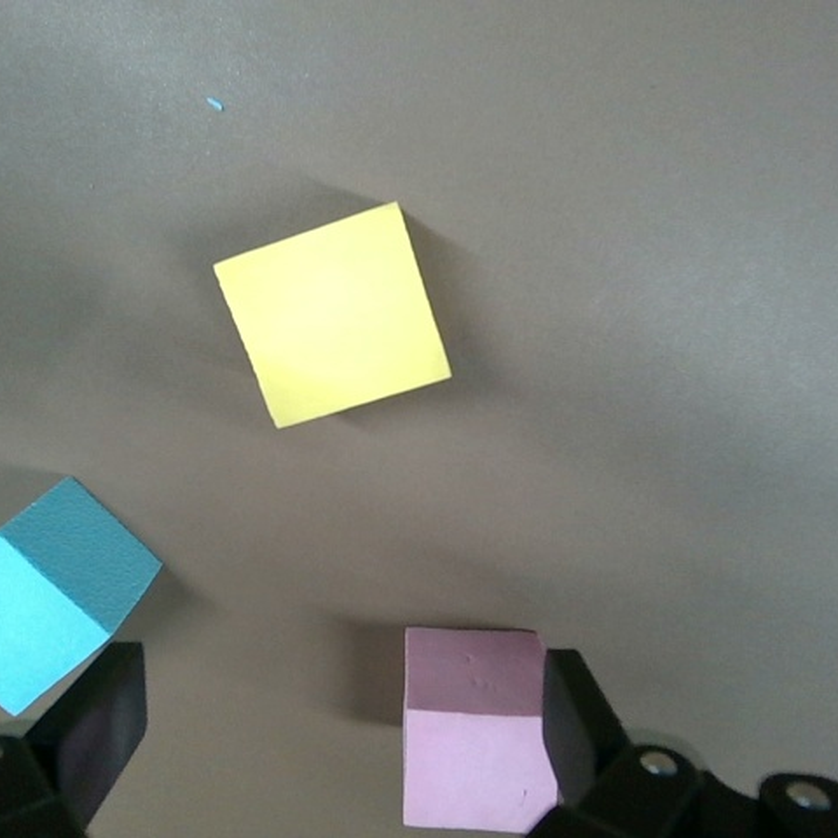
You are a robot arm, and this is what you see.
[INFO] the light blue block at column 25, row 596 lateral position vs fingertips (metres): 0.130 to the left
[INFO] the pink block at column 479, row 725 lateral side vs the fingertips: right
[INFO] Cam-frame end effector up/down to face the yellow block at column 330, row 315: up
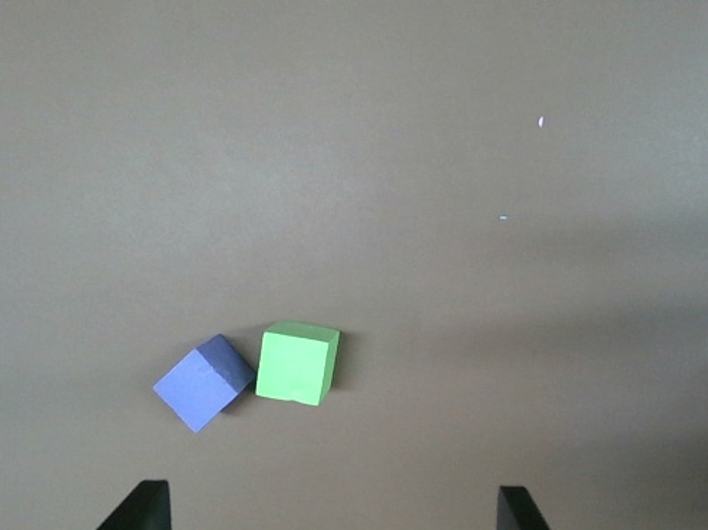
[INFO] the green cube at column 297, row 363 lateral position vs fingertips (metres): 0.055 to the left
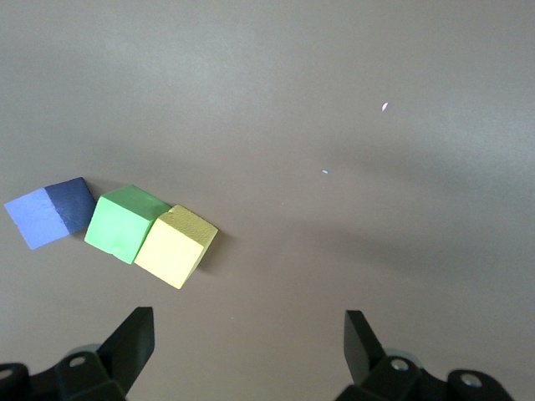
[INFO] the yellow block at column 176, row 246 lateral position vs fingertips (metres): 0.090 to the left
